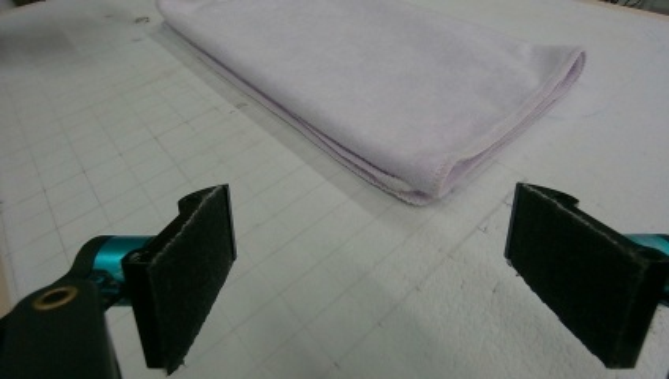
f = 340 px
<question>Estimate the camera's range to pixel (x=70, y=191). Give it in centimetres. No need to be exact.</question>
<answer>21 centimetres.</answer>
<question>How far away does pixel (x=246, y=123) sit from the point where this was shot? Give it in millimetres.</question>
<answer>240 millimetres.</answer>
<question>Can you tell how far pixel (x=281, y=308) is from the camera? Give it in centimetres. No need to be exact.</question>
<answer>15 centimetres.</answer>
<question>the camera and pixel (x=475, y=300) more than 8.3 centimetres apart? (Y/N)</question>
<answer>Y.</answer>
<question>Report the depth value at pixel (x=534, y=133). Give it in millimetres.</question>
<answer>218 millimetres.</answer>
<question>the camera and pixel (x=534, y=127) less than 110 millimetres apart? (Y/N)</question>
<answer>N.</answer>
